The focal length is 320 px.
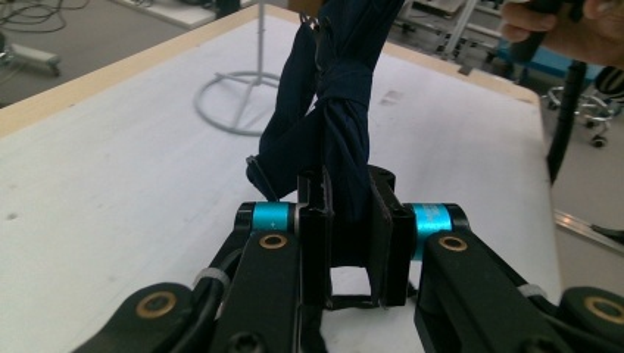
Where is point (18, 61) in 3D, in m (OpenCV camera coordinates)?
(-1.329, -0.522, 1.437)

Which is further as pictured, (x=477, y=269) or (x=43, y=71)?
(x=43, y=71)

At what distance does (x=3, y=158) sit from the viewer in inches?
11.06

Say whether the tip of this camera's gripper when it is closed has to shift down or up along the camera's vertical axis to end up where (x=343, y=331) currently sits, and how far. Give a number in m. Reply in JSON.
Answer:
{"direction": "down", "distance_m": 0.099}

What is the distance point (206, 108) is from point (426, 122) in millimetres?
277

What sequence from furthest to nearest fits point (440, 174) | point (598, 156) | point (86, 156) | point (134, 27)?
1. point (134, 27)
2. point (598, 156)
3. point (440, 174)
4. point (86, 156)

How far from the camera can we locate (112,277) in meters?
0.223

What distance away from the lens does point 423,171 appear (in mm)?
350

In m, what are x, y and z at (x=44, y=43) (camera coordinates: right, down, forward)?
(-1.350, -0.672, 1.602)

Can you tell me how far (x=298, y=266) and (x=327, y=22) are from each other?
0.077m

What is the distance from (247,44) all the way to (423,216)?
49.7 centimetres

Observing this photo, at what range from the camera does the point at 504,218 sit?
32.0 centimetres

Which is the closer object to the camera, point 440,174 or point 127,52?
point 440,174

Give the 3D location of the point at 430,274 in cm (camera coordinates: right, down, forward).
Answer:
(2.5, 2.1, 6.8)

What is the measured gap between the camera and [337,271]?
0.251 meters

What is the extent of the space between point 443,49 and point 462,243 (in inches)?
97.22

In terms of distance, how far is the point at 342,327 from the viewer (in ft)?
0.722

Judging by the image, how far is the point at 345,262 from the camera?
0.310ft

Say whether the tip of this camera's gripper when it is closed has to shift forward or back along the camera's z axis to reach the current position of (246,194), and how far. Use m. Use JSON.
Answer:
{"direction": "forward", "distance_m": 0.177}

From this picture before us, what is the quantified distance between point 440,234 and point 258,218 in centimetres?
4.4

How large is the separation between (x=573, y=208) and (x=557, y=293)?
1440mm

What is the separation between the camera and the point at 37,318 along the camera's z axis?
19.9cm

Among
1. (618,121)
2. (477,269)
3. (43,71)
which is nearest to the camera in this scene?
(477,269)

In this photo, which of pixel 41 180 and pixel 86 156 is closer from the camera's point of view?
pixel 41 180

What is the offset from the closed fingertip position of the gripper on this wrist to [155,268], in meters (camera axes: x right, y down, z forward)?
(-0.124, 0.060, 0.118)

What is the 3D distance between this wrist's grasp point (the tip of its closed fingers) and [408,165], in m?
0.259

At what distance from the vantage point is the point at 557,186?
57.70 inches
